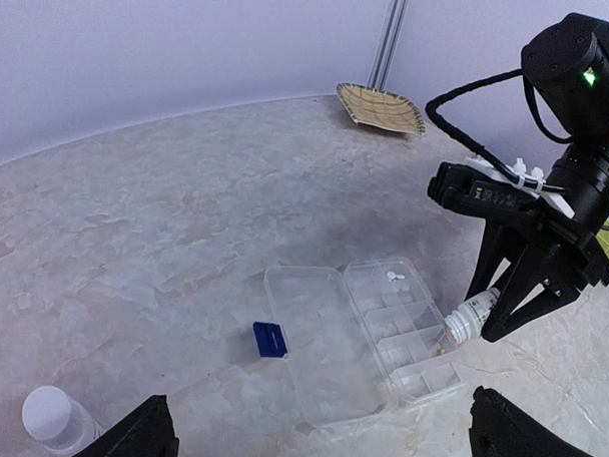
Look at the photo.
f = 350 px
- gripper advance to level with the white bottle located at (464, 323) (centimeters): 12
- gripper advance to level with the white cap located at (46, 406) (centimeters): 1
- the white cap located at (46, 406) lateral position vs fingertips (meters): left 0.13
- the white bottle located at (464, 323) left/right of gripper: right
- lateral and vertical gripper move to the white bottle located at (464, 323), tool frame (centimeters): right 10 / down 7
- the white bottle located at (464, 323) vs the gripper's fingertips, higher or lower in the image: higher
